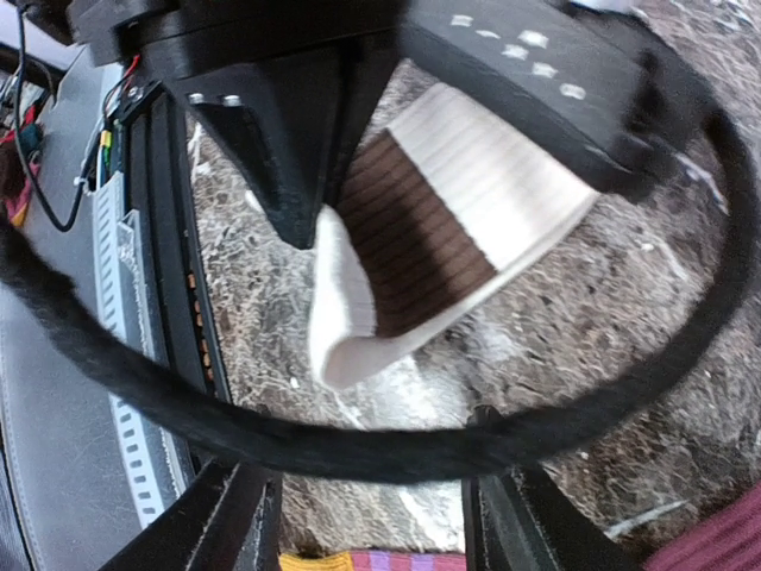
**Question:** Is the cream sock at pixel (416, 227) beyond where the jaws end up after a 4 cm advance along their pointing direction?
**Answer:** Yes.

